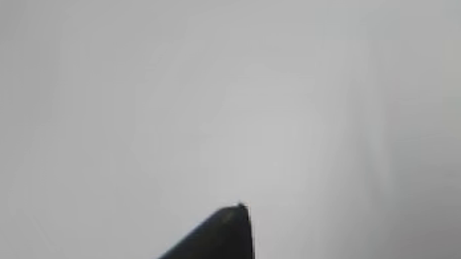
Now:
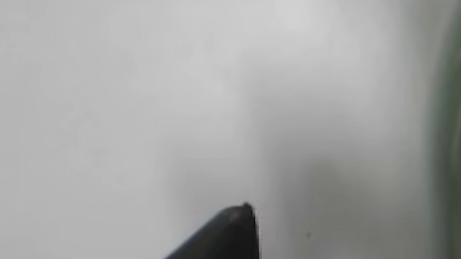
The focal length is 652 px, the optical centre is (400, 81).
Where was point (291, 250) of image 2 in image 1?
[339, 139]
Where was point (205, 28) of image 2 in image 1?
[302, 25]
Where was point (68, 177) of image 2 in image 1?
[229, 95]
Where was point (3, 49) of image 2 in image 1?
[206, 31]
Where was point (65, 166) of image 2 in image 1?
[228, 89]
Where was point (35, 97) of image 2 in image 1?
[218, 54]
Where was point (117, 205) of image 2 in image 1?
[252, 110]
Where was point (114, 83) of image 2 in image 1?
[257, 49]
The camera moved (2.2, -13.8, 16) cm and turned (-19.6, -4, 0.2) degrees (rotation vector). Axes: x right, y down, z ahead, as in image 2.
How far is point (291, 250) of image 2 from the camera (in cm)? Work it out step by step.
Same point in image 1: (339, 139)
Lens distortion: small
Corrected for the turn = (339, 139) rotated by (19.6, 4, -0.2) degrees = (384, -88)
Disparity in y = -88 - 250 = -338 px
Pixels from centre = -88 - 81 = -169 px
Depth = (focal length * move down - pixels from centre * move ahead) / disparity = (652 * (-13.8) - (-169) * 16) / (-338) = (-8997.6 - (-2704)) / (-338) = -6293.6 / (-338) = 18.6 cm
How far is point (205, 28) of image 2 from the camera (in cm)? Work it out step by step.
Same point in image 1: (302, 25)
Lens distortion: small
Corrected for the turn = (302, 25) rotated by (19.6, 4, -0.2) degrees = (341, -214)
Disparity in y = -214 - 28 = -242 px
Pixels from centre = -214 - 81 = -295 px
Depth = (focal length * move down - pixels from centre * move ahead) / disparity = (652 * (-13.8) - (-295) * 16) / (-242) = (-8997.6 - (-4720)) / (-242) = -4277.6 / (-242) = 17.7 cm
